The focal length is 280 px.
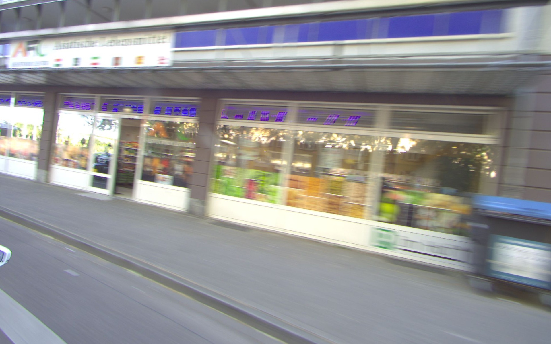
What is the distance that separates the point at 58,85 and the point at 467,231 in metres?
11.6

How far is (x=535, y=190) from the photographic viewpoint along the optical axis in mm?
4820

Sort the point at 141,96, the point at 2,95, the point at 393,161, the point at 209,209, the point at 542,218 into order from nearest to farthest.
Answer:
the point at 542,218 < the point at 209,209 < the point at 141,96 < the point at 2,95 < the point at 393,161

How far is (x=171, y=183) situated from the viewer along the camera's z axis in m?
7.72

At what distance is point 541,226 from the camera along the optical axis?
3.85 metres

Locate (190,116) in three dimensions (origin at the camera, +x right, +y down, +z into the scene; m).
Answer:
(-2.61, -1.84, 8.53)

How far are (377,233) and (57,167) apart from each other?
1015 cm

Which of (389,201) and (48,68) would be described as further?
(48,68)

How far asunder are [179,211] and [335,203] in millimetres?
4150

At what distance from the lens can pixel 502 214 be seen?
4.01m

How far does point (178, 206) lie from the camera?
7642 mm

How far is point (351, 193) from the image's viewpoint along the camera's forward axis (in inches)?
238

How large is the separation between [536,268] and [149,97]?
8992mm

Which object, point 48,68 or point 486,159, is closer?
point 486,159

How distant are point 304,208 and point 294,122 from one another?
1926mm

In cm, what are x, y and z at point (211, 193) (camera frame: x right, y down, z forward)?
(-167, 34, 726)

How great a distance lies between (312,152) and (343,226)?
484 inches

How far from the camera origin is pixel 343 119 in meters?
7.02

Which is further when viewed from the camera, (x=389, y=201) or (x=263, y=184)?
(x=263, y=184)

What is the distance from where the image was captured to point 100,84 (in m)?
8.14

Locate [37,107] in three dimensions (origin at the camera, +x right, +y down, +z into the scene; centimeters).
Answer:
(-964, -282, 1142)

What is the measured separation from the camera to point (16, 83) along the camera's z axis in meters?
9.54

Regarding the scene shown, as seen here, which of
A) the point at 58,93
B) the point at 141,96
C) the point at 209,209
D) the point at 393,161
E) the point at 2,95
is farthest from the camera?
the point at 393,161
